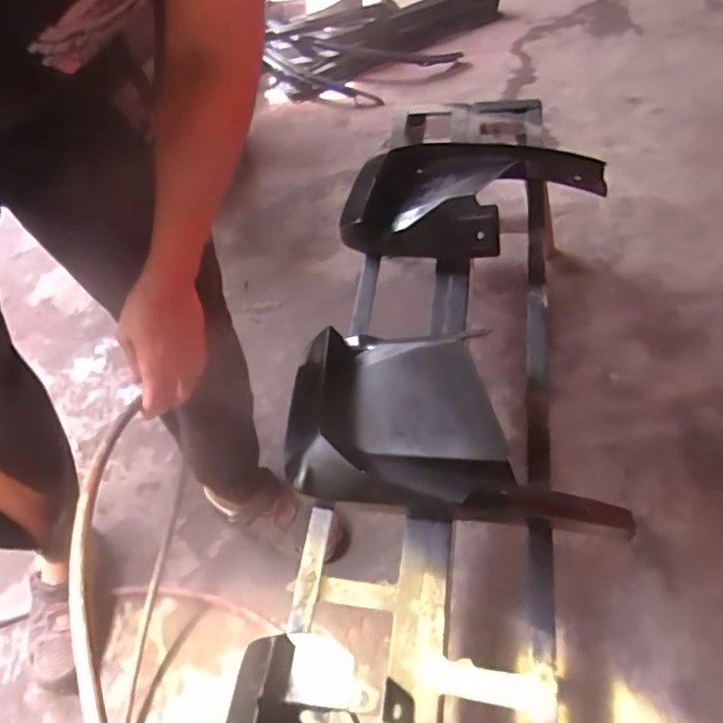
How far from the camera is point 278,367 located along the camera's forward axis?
1.21m

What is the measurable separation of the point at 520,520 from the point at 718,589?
1.521 ft

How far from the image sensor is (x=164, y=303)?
0.58 meters

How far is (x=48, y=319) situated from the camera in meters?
1.35

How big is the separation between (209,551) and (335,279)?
2.195ft

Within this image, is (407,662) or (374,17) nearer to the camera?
(407,662)

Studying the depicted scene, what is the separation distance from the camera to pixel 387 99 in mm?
1733

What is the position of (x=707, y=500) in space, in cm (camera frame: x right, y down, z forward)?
(54.7, 22.0, 92.7)

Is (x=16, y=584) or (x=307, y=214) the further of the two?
(x=307, y=214)

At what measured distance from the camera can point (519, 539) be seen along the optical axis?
915mm

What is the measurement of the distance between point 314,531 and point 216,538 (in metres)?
0.42

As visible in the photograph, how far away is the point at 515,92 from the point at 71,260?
4.989 ft

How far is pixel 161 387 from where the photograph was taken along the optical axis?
0.59 m

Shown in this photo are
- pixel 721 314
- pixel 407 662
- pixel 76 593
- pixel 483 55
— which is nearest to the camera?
pixel 76 593

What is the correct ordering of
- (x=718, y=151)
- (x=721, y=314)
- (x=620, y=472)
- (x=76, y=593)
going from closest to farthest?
(x=76, y=593) → (x=620, y=472) → (x=721, y=314) → (x=718, y=151)

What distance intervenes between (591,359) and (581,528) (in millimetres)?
560

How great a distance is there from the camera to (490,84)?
1.75 metres

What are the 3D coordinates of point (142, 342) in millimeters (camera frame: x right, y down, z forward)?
(-225, -19, 577)

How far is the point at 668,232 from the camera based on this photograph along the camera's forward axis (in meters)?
1.27

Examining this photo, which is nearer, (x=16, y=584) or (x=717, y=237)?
(x=16, y=584)

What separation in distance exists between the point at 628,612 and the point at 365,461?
512mm

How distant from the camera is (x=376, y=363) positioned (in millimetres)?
719

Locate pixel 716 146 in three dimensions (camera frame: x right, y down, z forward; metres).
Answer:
(0.842, -0.512, 1.375)
